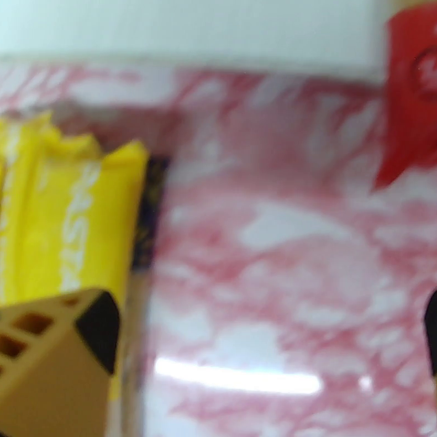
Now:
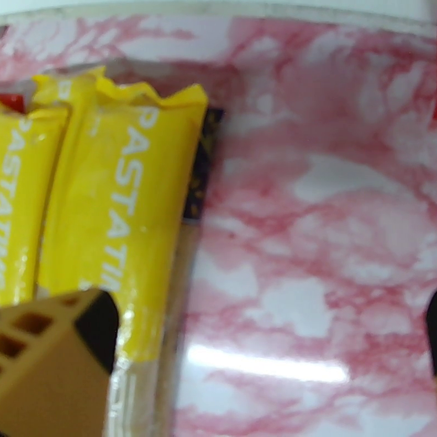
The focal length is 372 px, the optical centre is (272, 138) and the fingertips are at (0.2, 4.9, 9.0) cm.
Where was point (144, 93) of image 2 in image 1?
[87, 147]
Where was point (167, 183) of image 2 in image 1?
[111, 240]
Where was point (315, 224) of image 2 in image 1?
[264, 271]
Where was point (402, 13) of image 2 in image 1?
[348, 60]
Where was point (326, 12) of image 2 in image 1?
[267, 63]
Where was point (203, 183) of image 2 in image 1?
[152, 231]
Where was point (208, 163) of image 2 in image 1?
[155, 212]
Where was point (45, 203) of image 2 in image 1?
out of view
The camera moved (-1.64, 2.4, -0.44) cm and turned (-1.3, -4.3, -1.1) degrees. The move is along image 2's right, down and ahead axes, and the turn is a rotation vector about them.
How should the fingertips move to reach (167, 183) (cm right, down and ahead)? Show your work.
Same point in image 1: (111, 240)
Lens distortion: too large to triangulate
Depth by eye ≈ 18.2 cm
Right of the camera ≈ -5.3 cm
Down from the camera ≈ 2.3 cm
Offset = (right, down, depth) - fingertips = (-5.3, 2.3, 18.2) - (0.2, 4.9, 9.0) = (-5.5, -2.6, 9.2) cm
Between the fingers? no
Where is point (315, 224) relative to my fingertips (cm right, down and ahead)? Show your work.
Same point in image 1: (264, 271)
Lens distortion: too large to triangulate
Depth by eye ≈ 22.3 cm
Right of the camera = (x - centre x) · depth / focal length = (315 - 272) · 22.3 / 372 = 2.6 cm
Down from the camera = (y - centre y) · depth / focal length = (224 - 138) · 22.3 / 372 = 5.2 cm
Offset = (right, down, depth) - fingertips = (2.6, 5.2, 22.3) - (0.2, 4.9, 9.0) = (2.4, 0.3, 13.3) cm
Between the fingers? no
